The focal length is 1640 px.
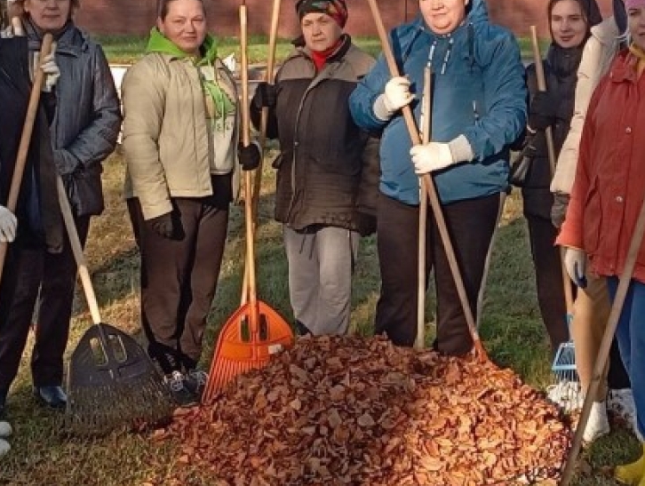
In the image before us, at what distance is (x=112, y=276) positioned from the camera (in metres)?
10.1

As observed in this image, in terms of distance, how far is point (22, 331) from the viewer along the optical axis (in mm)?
6931

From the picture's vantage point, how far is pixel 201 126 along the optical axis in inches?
278

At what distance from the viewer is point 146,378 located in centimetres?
672

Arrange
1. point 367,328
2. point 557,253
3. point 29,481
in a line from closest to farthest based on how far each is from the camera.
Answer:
point 29,481
point 557,253
point 367,328

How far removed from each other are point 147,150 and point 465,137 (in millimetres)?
1375

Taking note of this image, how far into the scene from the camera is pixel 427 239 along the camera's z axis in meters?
6.95

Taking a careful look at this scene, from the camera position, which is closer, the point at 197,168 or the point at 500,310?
the point at 197,168

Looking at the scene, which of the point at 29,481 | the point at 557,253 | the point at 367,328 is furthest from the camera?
the point at 367,328

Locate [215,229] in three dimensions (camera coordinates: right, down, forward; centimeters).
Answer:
(-47, -6, 726)

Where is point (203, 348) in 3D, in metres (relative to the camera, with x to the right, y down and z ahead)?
(-0.58, 0.51, 7.98)

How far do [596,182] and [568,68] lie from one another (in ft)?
4.37

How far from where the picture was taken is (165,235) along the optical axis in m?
7.08

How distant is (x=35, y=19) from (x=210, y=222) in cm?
117

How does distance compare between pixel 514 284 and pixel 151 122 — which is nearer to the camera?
pixel 151 122

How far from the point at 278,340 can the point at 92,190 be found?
1049 millimetres

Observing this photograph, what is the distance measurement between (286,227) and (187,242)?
482 millimetres

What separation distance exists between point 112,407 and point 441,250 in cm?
152

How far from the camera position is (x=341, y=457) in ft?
19.9

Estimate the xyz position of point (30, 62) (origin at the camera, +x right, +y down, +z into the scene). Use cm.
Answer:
(-118, -73, 662)

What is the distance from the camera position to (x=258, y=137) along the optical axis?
7.56 m

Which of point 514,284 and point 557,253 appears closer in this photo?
point 557,253

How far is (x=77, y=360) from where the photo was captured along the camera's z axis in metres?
6.65
